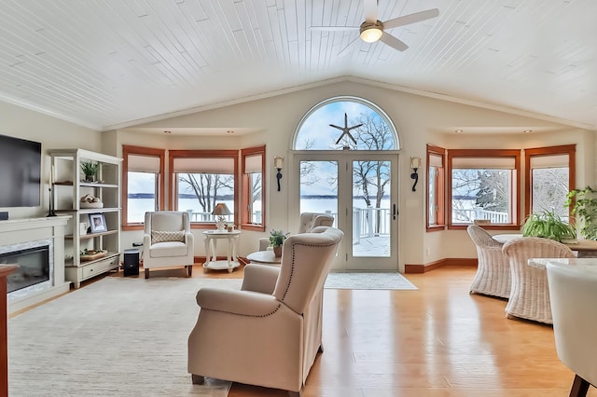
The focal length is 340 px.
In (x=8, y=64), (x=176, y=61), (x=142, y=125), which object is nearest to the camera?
(x=8, y=64)

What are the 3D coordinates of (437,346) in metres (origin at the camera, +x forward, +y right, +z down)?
(2.88, 1.17, 1.25)

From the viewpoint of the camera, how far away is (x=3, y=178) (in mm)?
3816

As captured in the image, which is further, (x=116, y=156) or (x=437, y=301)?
(x=116, y=156)

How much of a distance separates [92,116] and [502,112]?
20.9 feet

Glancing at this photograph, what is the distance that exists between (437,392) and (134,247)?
5.27 metres

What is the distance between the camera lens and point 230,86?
16.4 feet

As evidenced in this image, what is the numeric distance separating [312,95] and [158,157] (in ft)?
9.96

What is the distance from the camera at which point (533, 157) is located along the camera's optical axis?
606 cm

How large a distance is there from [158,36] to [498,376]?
3.99 m

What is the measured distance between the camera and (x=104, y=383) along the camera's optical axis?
224 centimetres

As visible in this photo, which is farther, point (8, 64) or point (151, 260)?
point (151, 260)

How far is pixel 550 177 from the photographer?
19.4 ft

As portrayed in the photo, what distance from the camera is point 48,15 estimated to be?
8.58ft

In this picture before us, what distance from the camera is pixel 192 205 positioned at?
6453 mm

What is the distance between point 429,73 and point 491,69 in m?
0.81

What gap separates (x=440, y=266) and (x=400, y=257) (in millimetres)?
964

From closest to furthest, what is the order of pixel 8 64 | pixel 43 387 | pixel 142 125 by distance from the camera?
pixel 43 387
pixel 8 64
pixel 142 125

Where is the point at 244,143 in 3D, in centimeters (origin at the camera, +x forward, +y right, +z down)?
(625, -98, -100)

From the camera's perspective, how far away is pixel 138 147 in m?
6.01

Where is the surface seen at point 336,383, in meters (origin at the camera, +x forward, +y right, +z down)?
(2.30, 0.25, 1.24)

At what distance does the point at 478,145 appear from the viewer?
20.5 feet

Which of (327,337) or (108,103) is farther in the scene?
(108,103)
